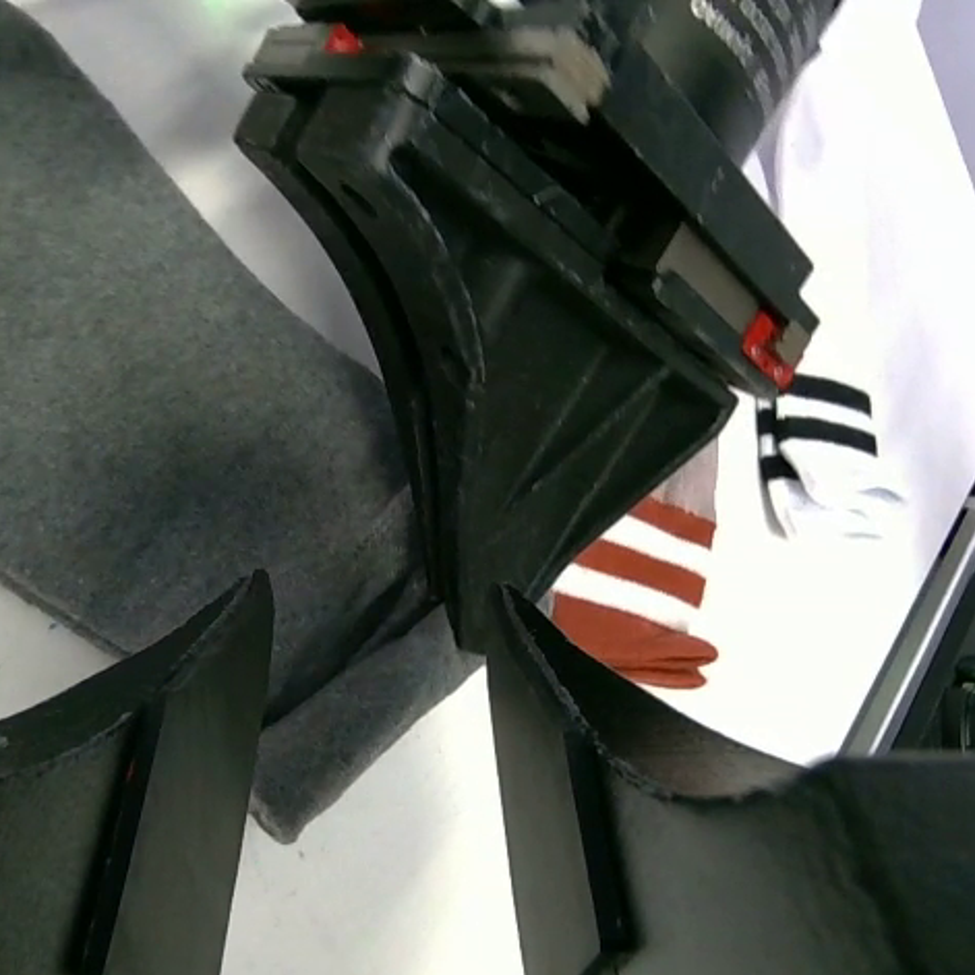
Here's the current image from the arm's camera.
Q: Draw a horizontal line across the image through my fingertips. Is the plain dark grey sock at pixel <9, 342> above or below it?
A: Above
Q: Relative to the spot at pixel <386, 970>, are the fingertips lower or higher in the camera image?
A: Higher
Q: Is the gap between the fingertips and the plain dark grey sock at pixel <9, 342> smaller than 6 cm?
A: No
